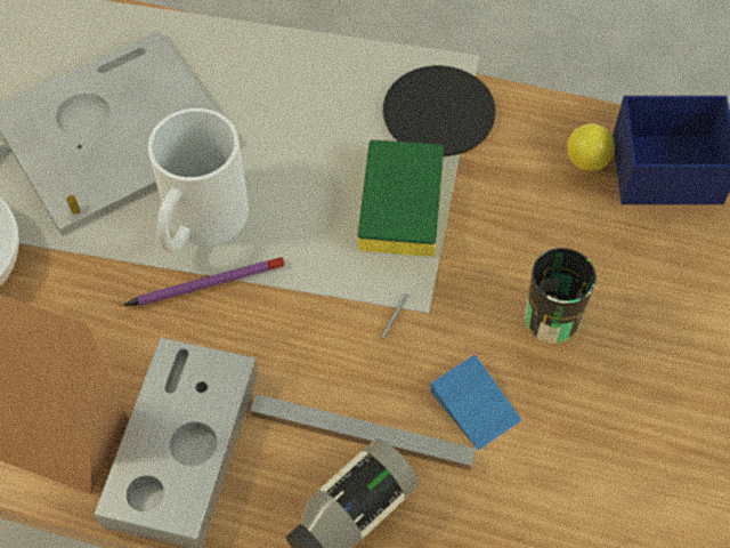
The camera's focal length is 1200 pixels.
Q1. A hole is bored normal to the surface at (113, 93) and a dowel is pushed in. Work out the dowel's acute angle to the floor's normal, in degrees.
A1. About 0°.

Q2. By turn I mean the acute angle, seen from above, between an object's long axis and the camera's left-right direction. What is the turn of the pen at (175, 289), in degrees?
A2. About 18°.

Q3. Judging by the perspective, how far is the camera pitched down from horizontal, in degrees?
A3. About 59°.

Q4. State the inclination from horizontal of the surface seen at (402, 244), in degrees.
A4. About 88°.

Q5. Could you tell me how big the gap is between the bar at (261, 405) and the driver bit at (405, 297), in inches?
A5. About 3 in.

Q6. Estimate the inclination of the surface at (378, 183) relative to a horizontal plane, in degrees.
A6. About 0°.

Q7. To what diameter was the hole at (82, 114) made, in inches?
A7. About 2 in.

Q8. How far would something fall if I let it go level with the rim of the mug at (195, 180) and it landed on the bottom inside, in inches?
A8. About 4 in.

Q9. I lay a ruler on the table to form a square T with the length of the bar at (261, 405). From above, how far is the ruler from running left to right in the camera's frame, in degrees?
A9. About 74°.

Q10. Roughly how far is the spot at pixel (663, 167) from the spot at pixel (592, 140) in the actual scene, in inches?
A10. About 3 in.

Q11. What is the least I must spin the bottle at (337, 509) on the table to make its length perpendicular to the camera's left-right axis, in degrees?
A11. About 47°.

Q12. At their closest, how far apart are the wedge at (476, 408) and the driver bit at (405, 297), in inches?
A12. About 2 in.

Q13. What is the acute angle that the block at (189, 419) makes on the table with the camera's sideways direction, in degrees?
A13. About 76°.

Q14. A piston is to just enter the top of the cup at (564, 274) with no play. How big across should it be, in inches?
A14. About 2 in.

